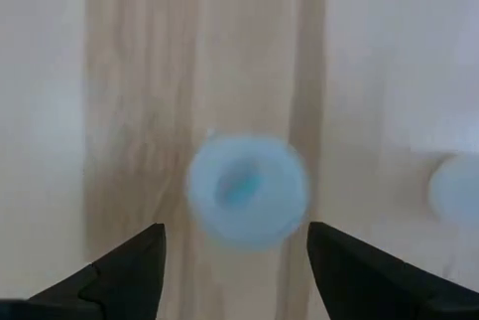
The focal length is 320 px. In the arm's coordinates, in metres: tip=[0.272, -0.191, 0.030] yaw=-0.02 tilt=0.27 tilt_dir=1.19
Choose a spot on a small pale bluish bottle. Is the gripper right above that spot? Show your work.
Small pale bluish bottle: pixel (246, 191)
Spot straight below the gripper: (222, 216)
Error right in the picture ≈ 0.011 m
Error up in the picture ≈ 0.012 m
Picture right, in the arm's axes = (cos(yaw), sin(yaw)) = (cos(-0.02), sin(-0.02)) = (1.000, -0.020)
Picture up, in the arm's axes = (-sin(yaw), cos(yaw)) = (0.020, 1.000)
Move = error right × picture right + error up × picture up = 0.011 × (1.000, -0.020) + 0.012 × (0.020, 1.000) = (0.011, 0.012) m
Target = tip + move = (0.272, -0.191) + (0.011, 0.012) = (0.283, -0.179) m
Distance to move = √(0.011² + 0.012²) = 0.016 m
Lined up (within 0.02 m)? 0.016 < 0.02, so yes
